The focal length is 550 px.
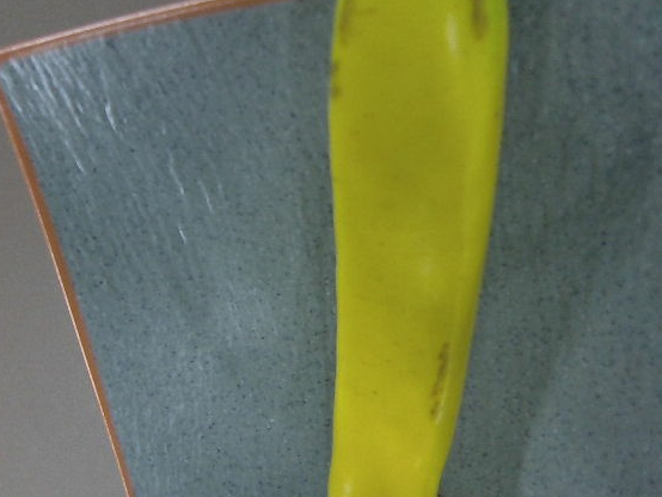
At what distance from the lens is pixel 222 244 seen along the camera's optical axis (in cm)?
16.3

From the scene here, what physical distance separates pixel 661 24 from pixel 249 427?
0.524 feet

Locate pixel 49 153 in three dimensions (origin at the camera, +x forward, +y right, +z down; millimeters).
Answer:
(167, -83, -28)

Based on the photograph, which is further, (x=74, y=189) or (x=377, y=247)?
(x=74, y=189)

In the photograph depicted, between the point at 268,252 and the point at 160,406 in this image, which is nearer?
the point at 268,252

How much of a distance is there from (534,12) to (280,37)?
0.190 feet

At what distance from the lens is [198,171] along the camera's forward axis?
15.6 centimetres

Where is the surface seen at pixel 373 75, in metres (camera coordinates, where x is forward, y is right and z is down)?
(0.111, 0.009, -0.035)

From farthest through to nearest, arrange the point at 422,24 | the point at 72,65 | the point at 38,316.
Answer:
the point at 38,316 → the point at 72,65 → the point at 422,24

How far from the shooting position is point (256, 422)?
18.4 centimetres

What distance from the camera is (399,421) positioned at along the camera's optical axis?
0.453 feet

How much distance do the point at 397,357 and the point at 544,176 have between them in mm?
55

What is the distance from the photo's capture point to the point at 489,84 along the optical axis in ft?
0.358

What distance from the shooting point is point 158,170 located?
16.0 centimetres

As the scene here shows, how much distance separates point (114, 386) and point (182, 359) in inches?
1.28

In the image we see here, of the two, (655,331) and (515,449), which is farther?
(515,449)

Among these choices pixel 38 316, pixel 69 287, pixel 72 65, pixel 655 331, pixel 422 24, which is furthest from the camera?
pixel 38 316

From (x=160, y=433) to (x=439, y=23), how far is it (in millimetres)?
164

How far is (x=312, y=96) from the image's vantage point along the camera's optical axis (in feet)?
0.453

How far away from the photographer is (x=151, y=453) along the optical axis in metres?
0.203

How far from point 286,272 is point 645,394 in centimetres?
10.0

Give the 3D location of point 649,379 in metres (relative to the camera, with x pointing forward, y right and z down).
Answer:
(0.137, 0.080, 0.033)

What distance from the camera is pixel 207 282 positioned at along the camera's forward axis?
16.9 cm
